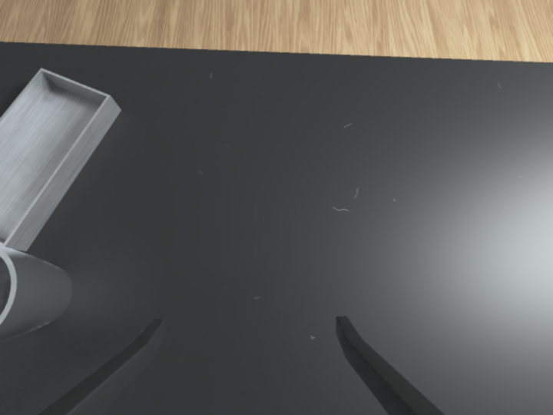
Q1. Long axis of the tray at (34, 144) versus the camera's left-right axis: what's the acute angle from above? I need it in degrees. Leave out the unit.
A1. 68

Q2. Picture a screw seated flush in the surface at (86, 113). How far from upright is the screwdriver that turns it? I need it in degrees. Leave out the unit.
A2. 0

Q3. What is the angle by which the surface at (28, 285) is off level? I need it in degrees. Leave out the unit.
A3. 87

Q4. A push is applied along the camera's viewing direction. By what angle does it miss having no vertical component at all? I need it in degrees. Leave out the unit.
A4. 73

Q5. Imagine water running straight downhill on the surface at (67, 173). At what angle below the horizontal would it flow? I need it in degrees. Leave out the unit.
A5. 90

